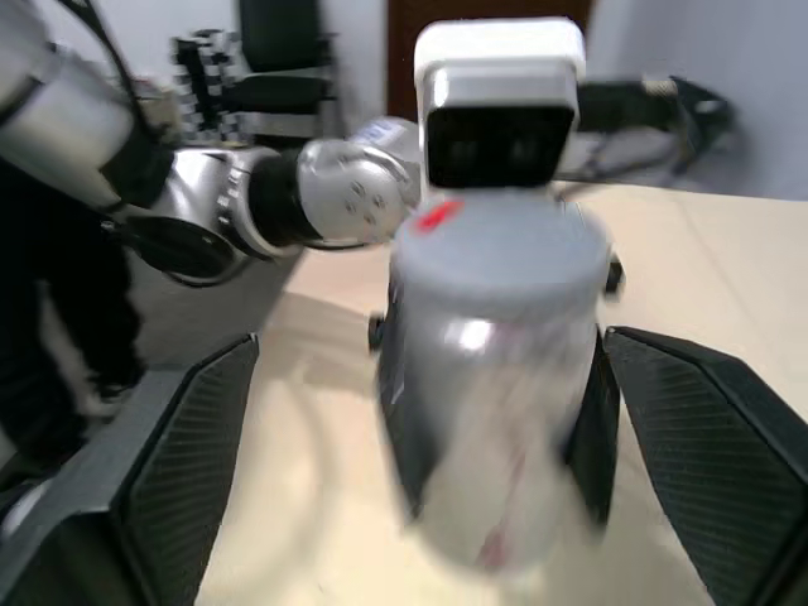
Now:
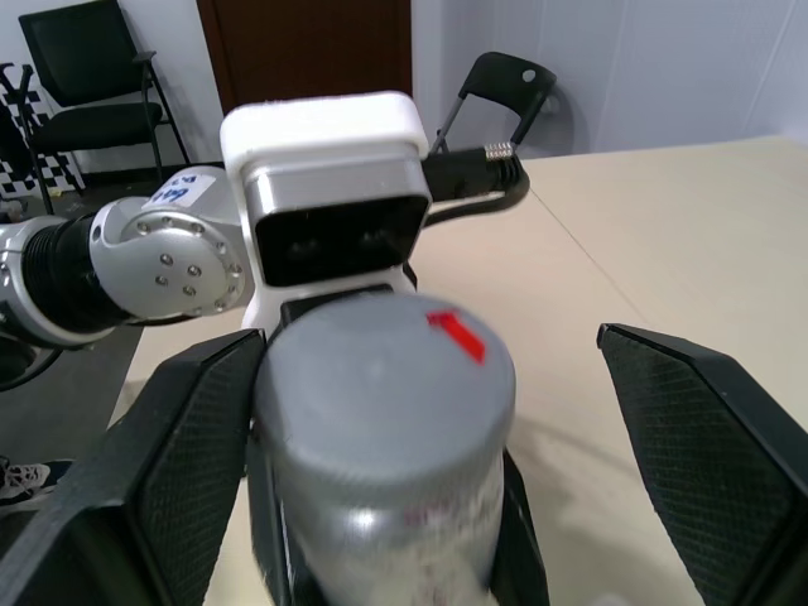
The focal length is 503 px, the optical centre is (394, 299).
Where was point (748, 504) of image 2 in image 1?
on the gripper
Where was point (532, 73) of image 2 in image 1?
[710, 104]
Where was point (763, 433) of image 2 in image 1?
on the gripper
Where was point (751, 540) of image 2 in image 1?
on the gripper
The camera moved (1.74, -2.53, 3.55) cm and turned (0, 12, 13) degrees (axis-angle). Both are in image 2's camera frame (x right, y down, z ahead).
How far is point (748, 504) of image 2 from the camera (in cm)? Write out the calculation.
Match in image 1: it moves with the camera, so can't triangulate
Depth by eye ≈ 6.2 cm
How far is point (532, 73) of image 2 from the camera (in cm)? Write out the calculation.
Match in image 1: (710, 104)
Lens distortion: small
With the camera's turn undone = (710, 104) rotated by (0, -12, -13) degrees = (534, 73)
Shift in x = 534 − 532 = 2 px, too small to triangulate
Depth by eye ≈ 114.0 cm
